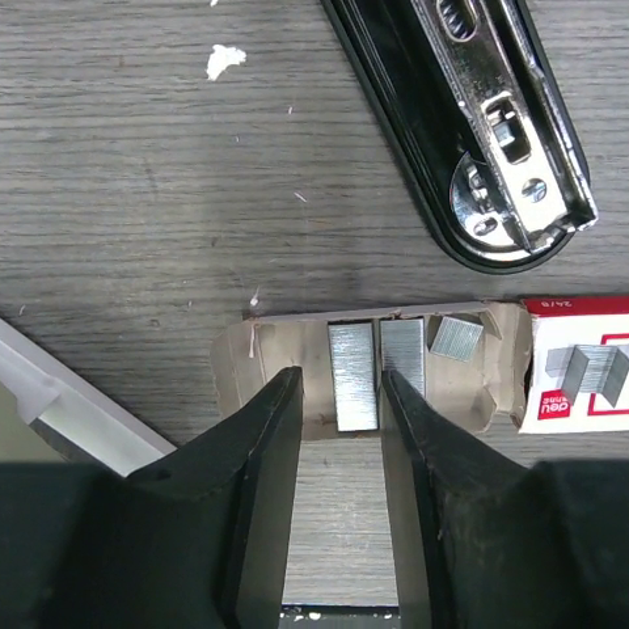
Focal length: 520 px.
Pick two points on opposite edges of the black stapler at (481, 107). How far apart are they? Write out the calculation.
Physical size ~ 3.9 cm
Edges: (394, 149), (551, 75)
Size in the image = sqrt((551 - 394)**2 + (149 - 75)**2) = 174 px
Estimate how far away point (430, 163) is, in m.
0.125
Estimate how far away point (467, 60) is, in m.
0.098
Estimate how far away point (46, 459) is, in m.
0.132
